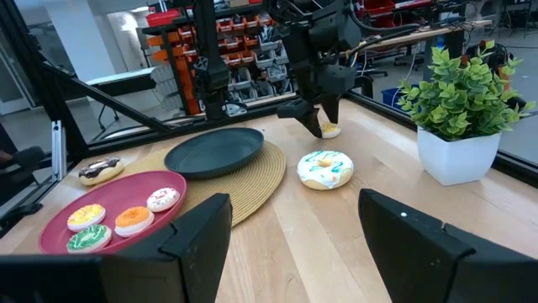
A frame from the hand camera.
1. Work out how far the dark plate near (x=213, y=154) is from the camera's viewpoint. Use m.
0.558 m
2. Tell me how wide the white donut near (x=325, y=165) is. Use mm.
79 mm
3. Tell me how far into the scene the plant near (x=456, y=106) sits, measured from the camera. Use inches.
12.1 in
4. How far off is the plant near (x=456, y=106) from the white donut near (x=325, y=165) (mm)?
175 mm
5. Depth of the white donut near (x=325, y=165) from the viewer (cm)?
39.8 cm
